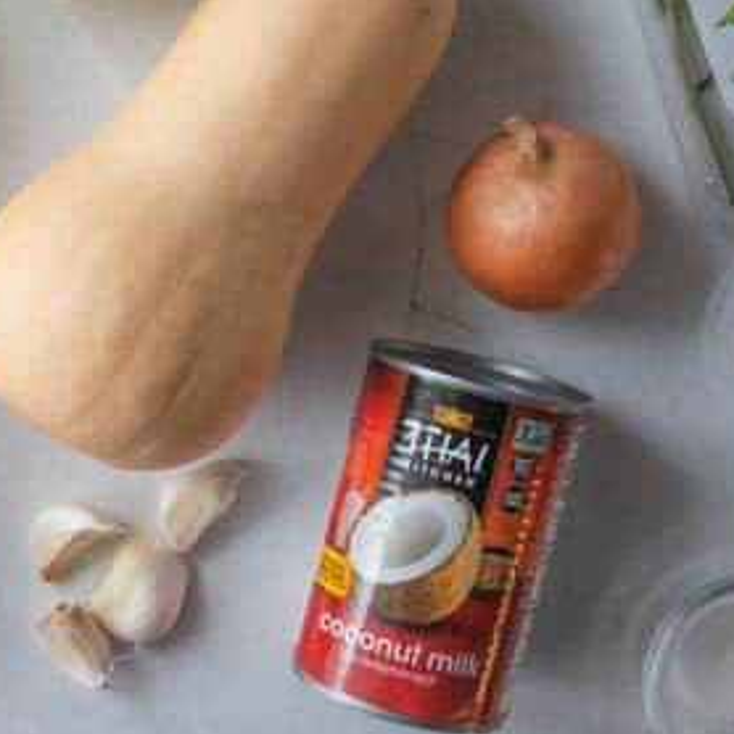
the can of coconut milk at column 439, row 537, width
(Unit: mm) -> Approximately 69 mm
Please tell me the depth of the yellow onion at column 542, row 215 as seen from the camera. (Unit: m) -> Approximately 0.778 m
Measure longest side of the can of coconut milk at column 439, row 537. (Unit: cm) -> Approximately 11.6 cm
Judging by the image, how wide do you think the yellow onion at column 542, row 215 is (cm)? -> Approximately 6.3 cm
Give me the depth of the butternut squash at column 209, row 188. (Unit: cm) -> Approximately 76.4 cm
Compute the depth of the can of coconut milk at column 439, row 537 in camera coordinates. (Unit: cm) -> Approximately 76.6 cm
